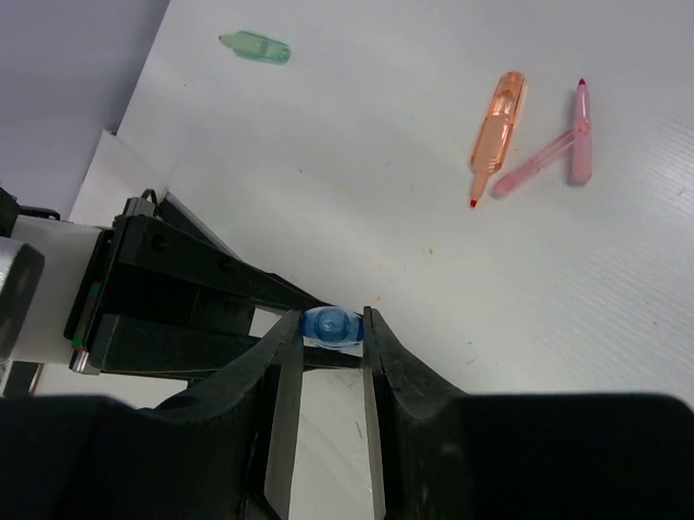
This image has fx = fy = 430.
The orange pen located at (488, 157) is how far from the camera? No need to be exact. about 368 mm
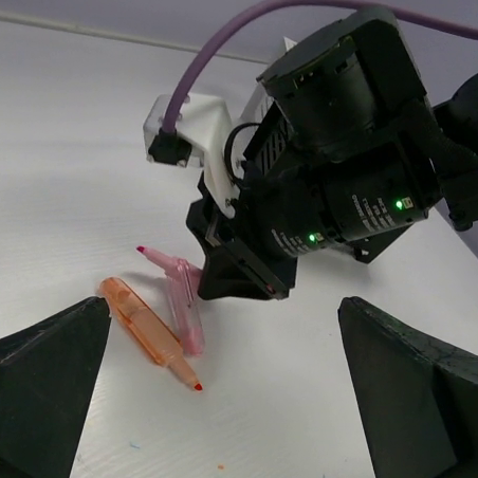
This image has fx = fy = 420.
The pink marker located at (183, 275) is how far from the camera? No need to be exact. about 369 mm
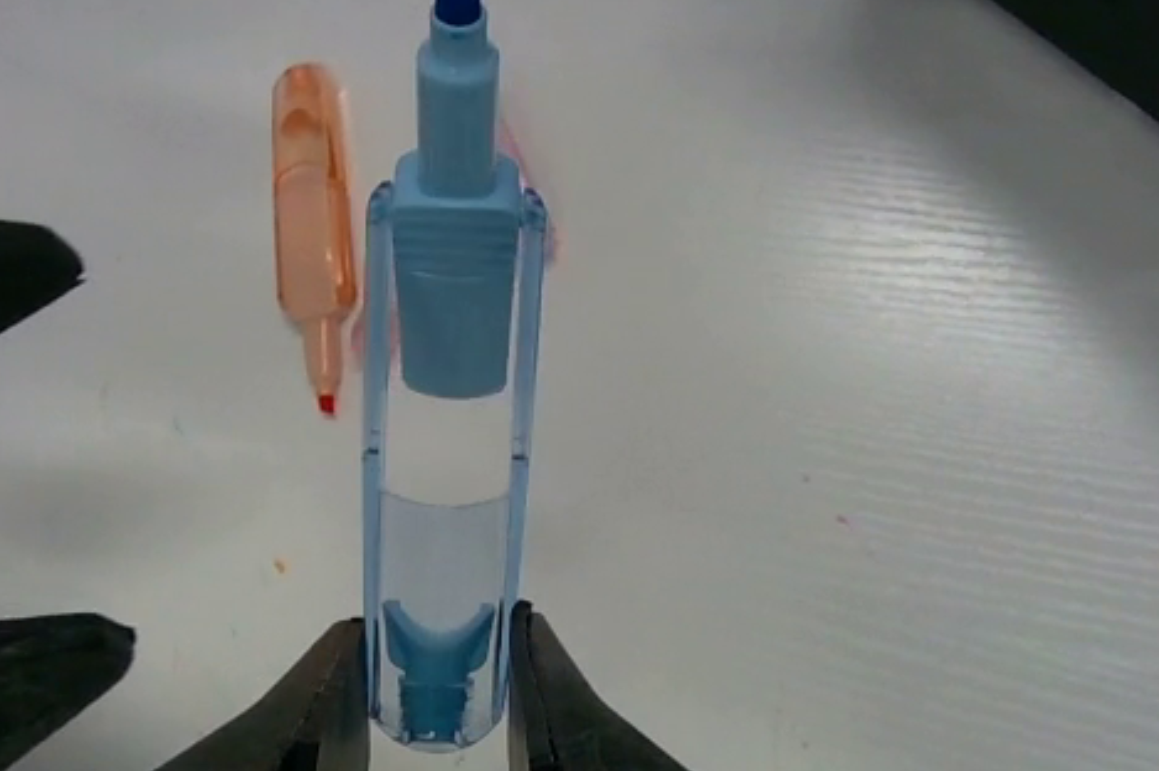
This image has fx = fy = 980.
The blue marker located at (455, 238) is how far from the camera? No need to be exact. about 136 mm
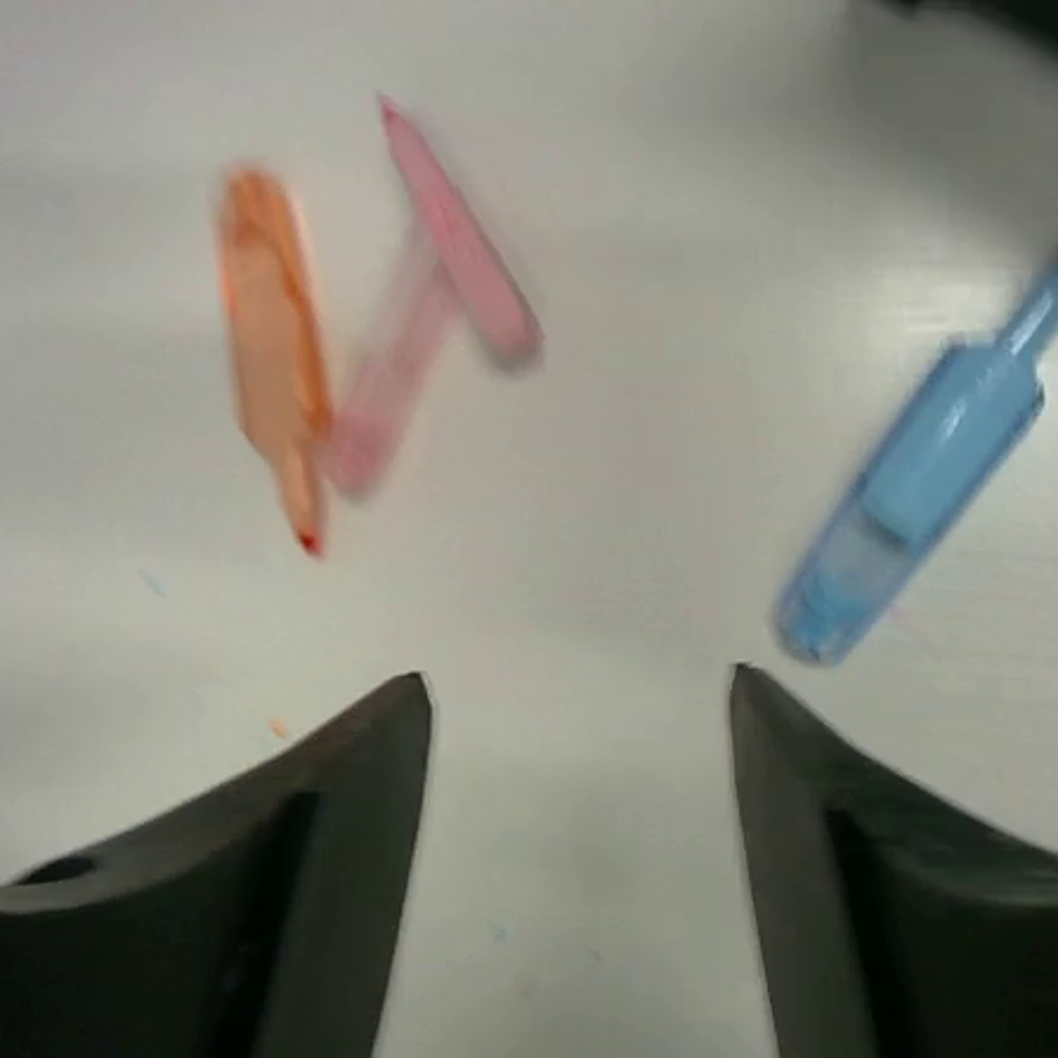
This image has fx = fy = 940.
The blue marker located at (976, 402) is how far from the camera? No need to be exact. about 218 mm
